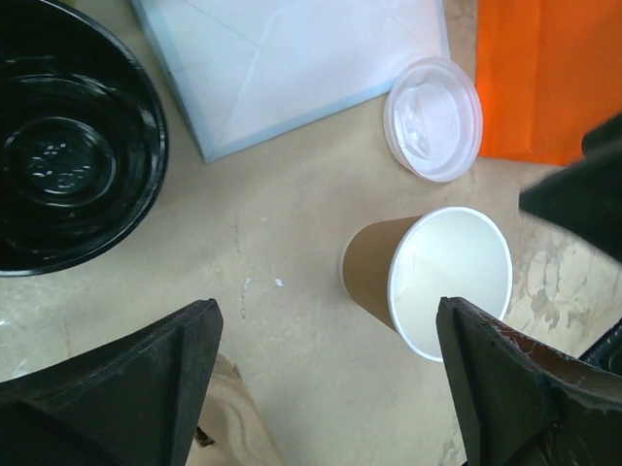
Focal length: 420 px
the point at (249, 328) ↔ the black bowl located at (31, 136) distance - 6.3 inches.
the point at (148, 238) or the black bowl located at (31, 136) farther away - The point at (148, 238).
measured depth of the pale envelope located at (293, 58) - 10.5 inches.
